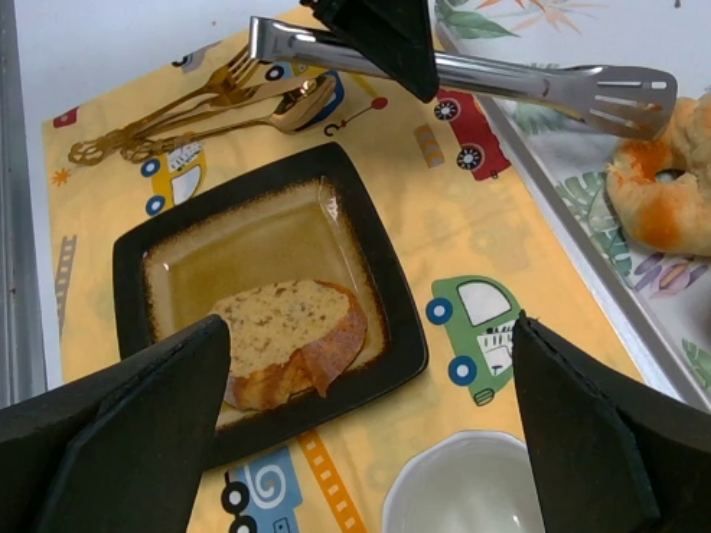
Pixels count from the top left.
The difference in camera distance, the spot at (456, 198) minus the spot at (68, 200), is -10.1 cm.
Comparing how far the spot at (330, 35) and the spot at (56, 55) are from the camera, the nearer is the spot at (330, 35).
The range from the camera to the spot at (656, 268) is 34.3 cm.
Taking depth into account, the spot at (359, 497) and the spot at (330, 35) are 28.2 cm apart.
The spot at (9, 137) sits 56.4 cm from the camera.
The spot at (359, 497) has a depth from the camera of 33.7 cm.
